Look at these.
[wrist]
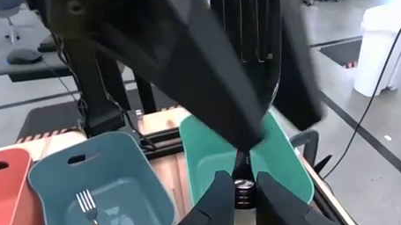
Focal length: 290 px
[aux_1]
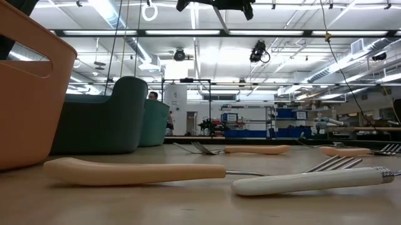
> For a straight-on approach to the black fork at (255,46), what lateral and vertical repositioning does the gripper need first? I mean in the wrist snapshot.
Right: 0.2 cm; up: 4.9 cm
